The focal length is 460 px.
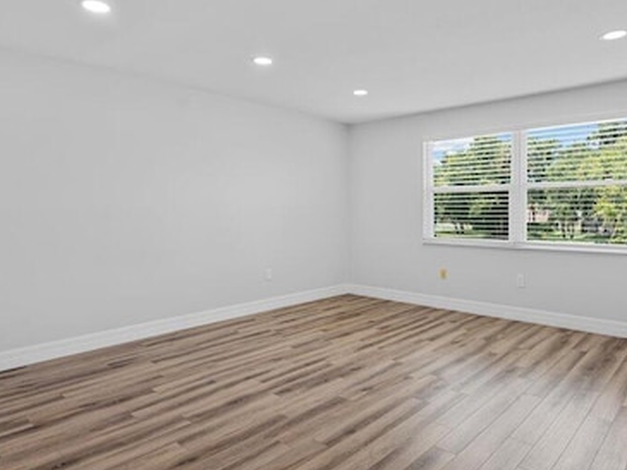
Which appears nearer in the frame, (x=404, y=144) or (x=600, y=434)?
(x=600, y=434)

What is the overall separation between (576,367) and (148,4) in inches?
150

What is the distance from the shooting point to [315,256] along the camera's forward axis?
5.95 m

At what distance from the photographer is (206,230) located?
479 centimetres

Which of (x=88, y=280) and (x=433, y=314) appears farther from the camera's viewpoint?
(x=433, y=314)

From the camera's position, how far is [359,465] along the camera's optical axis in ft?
6.97

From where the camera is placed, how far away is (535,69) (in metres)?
3.69

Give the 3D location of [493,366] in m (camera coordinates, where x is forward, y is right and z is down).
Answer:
(3.40, 1.36, 0.98)

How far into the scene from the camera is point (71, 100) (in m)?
3.83

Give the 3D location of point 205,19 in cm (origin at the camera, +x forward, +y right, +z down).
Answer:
(288, -68, -138)

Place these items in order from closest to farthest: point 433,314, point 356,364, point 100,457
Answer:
1. point 100,457
2. point 356,364
3. point 433,314

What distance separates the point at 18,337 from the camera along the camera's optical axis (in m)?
3.65

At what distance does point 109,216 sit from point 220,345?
148 cm

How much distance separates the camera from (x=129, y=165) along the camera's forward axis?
4197mm

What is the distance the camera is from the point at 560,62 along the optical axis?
351 centimetres

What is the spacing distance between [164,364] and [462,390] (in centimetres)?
218

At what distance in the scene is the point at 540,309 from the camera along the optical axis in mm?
4601

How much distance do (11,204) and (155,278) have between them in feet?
4.33

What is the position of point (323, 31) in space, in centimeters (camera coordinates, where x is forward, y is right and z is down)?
(300, 8, -138)

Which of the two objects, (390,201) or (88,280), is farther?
(390,201)

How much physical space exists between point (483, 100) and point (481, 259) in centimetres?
177

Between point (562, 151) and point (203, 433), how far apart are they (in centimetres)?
412

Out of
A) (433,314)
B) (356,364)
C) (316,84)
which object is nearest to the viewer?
(356,364)
